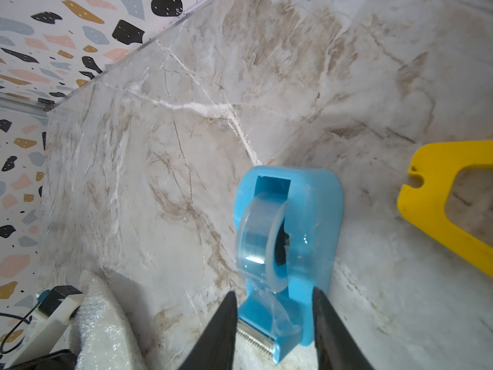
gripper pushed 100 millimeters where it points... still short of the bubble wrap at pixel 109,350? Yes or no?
No
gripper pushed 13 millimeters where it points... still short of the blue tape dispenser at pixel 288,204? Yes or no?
Yes
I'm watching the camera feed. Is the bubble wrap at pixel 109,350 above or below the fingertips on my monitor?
Below
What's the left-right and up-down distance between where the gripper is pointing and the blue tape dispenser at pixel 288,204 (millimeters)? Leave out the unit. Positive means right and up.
(6, 32)
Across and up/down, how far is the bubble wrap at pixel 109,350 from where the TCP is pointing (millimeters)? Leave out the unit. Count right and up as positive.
(-178, -160)
